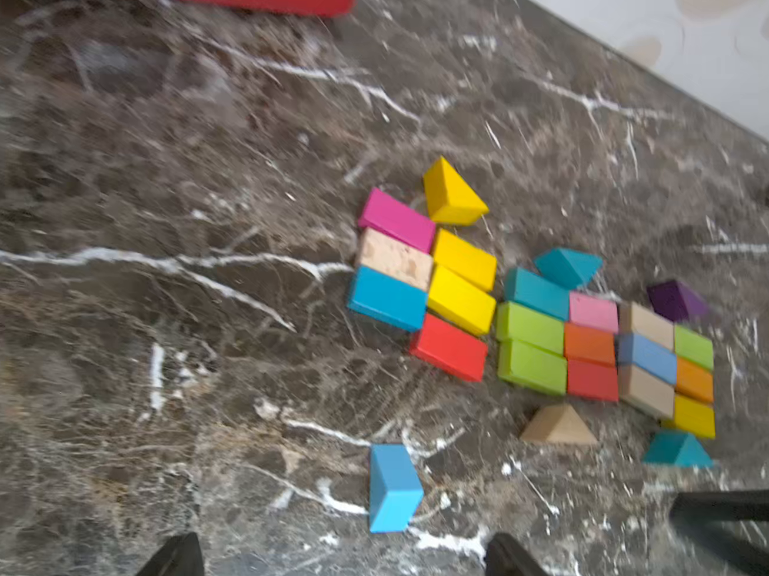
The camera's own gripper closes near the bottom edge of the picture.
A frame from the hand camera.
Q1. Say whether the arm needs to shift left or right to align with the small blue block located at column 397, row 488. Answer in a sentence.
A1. I'd say right.

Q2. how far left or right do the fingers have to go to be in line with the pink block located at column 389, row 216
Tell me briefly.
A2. About 40 mm right.

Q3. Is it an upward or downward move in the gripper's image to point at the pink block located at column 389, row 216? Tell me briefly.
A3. Looks like up.

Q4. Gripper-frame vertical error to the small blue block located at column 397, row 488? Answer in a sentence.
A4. Go 116 mm down.

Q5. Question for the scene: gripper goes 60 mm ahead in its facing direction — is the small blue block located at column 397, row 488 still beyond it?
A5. Yes

